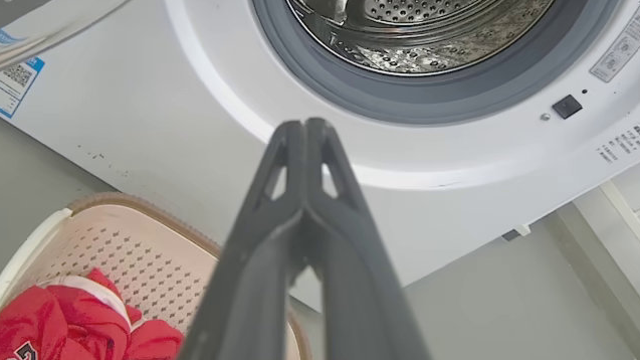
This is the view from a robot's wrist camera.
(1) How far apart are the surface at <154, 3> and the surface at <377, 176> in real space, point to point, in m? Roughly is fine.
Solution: 0.31 m
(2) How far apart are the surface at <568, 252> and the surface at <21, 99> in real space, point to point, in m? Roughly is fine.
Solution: 1.68 m
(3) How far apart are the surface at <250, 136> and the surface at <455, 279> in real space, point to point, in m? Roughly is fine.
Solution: 0.75 m
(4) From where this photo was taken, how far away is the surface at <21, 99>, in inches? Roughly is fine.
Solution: 22 in
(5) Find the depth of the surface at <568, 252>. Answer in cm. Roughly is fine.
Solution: 170 cm
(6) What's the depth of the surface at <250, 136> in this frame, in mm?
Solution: 548 mm
